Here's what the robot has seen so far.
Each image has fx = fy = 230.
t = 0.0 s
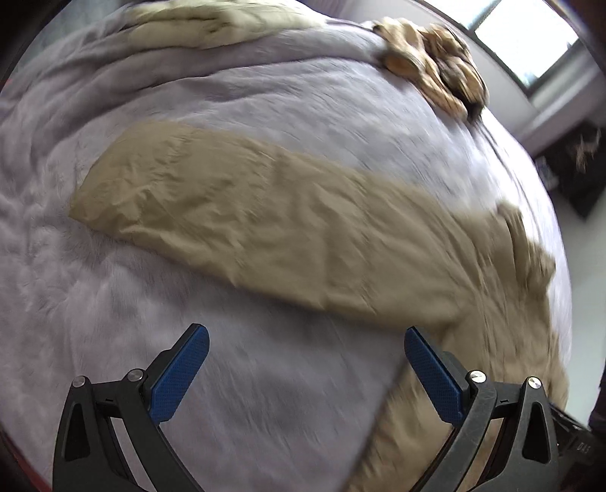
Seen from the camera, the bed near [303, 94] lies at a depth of 295 millimetres.
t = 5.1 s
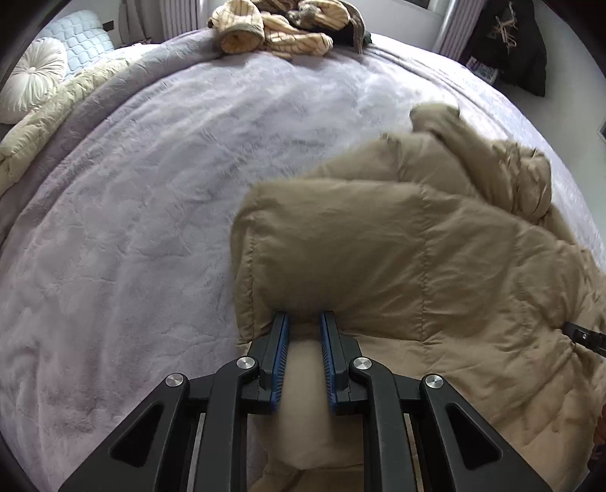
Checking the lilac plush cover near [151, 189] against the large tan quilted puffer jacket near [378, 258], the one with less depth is the large tan quilted puffer jacket.
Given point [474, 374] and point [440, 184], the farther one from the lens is point [440, 184].
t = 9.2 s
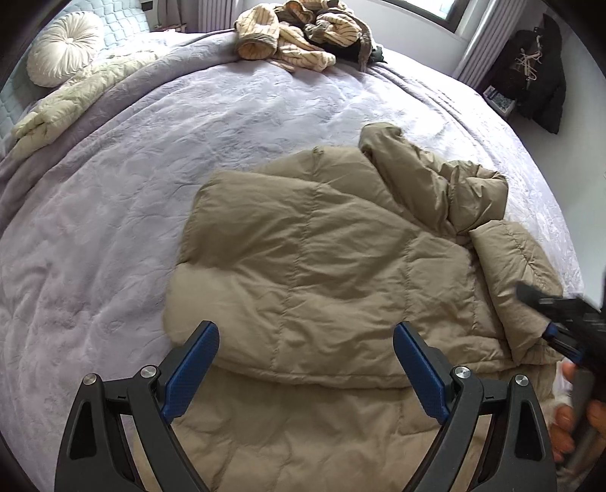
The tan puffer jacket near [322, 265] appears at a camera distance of 172 millimetres.
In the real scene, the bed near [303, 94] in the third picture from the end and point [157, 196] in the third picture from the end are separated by 267 millimetres, point to point.
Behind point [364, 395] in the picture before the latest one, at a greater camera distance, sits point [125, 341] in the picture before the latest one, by 46 millimetres.
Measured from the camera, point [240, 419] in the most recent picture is 126 millimetres away.
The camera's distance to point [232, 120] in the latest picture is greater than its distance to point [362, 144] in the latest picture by 50 millimetres.
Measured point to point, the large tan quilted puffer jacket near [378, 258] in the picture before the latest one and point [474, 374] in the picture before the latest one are 82 millimetres apart.
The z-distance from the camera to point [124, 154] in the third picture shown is 239 millimetres.
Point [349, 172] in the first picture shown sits 234 millimetres from the camera.
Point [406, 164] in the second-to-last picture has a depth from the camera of 139 millimetres.
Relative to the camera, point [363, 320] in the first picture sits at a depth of 189 millimetres.
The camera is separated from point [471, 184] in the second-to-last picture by 149 millimetres.
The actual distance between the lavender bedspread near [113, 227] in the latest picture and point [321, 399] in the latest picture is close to 263 millimetres.
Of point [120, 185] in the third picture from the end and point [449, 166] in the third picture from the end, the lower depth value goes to point [120, 185] in the third picture from the end.
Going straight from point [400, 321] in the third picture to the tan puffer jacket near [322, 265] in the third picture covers 73 millimetres.
